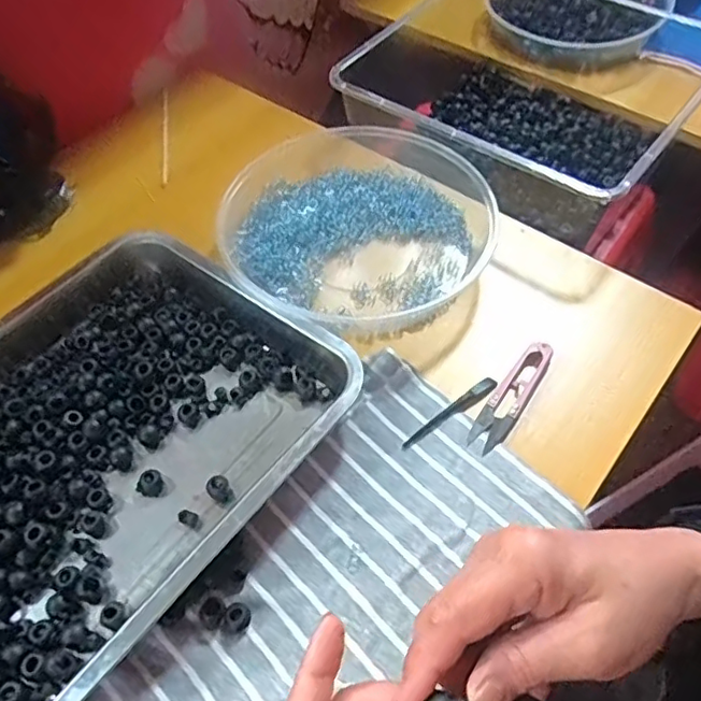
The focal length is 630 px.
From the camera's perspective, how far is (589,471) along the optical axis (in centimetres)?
58.7

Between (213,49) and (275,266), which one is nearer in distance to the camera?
(275,266)

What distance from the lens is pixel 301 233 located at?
54.4cm

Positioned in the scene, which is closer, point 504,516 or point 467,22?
point 504,516

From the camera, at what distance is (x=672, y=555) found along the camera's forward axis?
274 millimetres

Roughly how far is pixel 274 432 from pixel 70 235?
0.29m

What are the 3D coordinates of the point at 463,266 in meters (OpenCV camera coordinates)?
(0.095, -0.071, 0.525)

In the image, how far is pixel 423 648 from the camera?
0.844ft

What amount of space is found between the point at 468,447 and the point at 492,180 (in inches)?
12.57

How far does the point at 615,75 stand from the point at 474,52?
173mm

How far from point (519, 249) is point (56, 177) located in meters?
0.43

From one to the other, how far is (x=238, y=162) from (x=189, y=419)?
29.5 cm

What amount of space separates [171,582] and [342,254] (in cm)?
29.8

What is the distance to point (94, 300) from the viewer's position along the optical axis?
520mm

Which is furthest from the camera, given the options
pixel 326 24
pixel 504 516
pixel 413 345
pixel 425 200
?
pixel 326 24

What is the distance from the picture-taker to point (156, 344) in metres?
0.48

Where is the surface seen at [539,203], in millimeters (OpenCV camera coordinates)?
(193, -150, 640)

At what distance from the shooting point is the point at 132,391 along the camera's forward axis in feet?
1.49

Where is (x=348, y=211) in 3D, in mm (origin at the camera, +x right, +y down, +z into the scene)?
(-1, -123, 556)

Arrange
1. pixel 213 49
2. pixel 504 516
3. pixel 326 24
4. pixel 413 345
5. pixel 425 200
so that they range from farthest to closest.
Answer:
pixel 326 24, pixel 213 49, pixel 425 200, pixel 413 345, pixel 504 516

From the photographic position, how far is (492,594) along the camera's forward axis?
255 millimetres

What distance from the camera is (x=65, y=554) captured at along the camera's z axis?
1.286 feet

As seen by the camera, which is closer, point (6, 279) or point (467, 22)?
point (6, 279)
